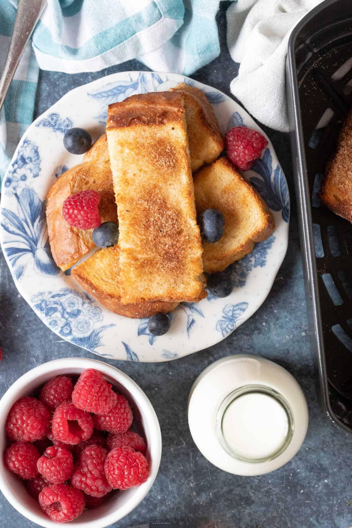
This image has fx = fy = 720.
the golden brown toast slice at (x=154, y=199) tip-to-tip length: 12.0 centimetres
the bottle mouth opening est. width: 4.3 centimetres
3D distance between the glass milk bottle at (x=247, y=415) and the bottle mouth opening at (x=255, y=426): 0.7 centimetres
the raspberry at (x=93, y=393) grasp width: 2.2 centimetres
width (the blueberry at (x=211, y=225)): 1.5 centimetres
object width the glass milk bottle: 7.0 centimetres
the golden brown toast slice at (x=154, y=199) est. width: 4.5 centimetres
